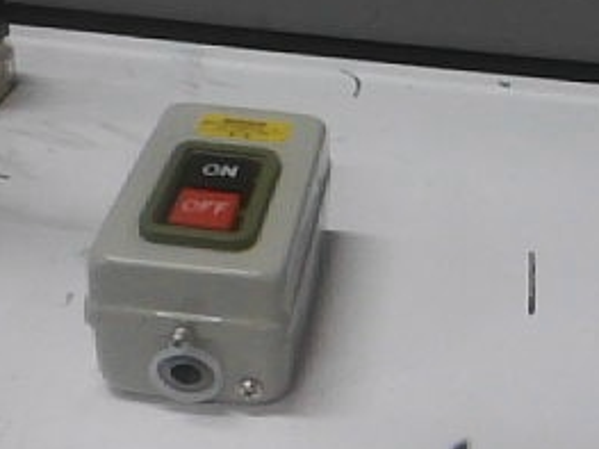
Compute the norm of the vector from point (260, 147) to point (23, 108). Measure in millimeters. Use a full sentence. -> The distance separating point (260, 147) and point (23, 108) is roughly 160 millimeters.
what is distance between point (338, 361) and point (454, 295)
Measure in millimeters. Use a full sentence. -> The distance of point (338, 361) from point (454, 295) is about 54 millimeters.
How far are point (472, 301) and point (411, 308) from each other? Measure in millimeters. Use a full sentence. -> Between point (472, 301) and point (411, 308), the distance is 22 millimeters.
